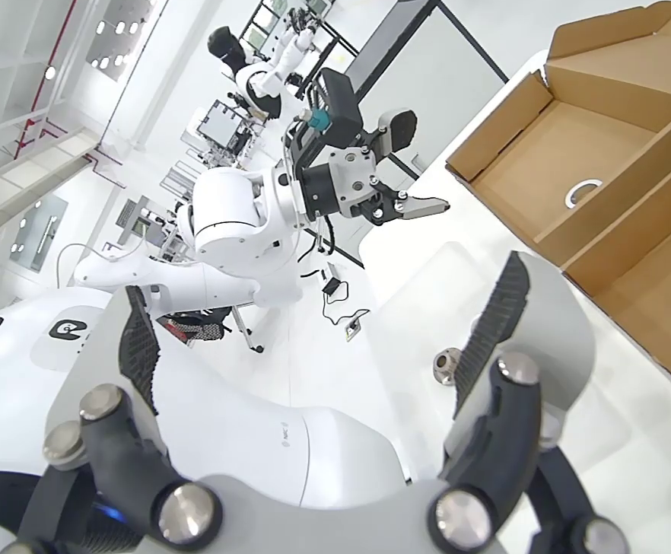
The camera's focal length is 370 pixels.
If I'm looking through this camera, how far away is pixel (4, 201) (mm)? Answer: 4637 mm
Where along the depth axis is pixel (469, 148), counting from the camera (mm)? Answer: 682 mm
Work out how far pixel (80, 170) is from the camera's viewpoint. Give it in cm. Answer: 563.2 cm
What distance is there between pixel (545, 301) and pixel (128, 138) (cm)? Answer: 696.8 cm
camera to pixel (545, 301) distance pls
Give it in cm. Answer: 8.3 cm
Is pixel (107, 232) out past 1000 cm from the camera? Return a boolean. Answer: false
